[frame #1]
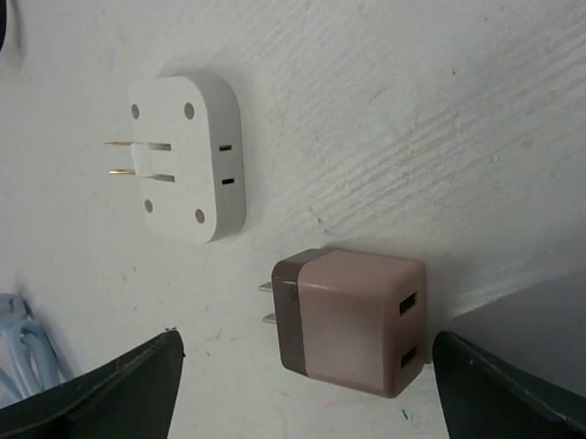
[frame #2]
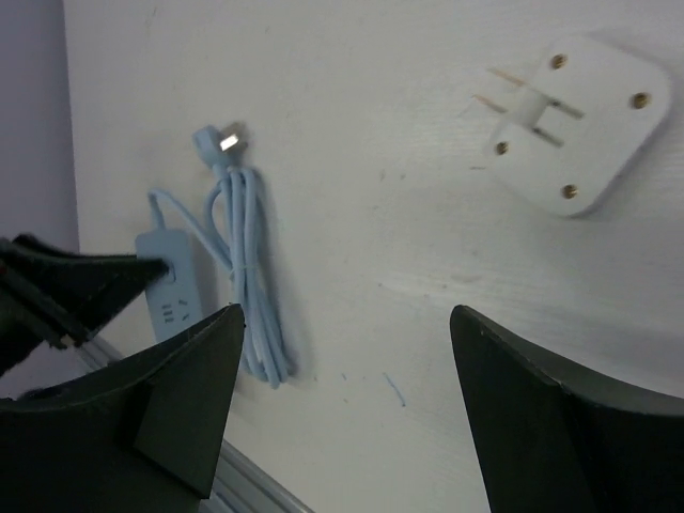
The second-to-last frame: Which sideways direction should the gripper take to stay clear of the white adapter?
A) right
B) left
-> A) right
